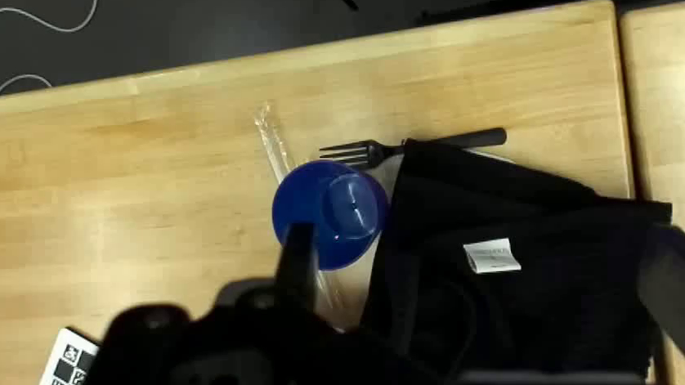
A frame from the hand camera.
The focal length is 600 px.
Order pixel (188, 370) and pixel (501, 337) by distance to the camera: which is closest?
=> Pixel (188, 370).
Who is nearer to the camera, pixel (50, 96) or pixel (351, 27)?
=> Pixel (50, 96).
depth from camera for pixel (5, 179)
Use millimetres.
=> 656 mm.
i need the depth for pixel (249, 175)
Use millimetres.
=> 577 mm.
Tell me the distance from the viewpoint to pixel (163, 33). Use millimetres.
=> 1652 mm.
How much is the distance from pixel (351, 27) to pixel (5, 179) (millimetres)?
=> 1008 mm.
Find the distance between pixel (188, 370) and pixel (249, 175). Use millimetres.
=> 475 mm.
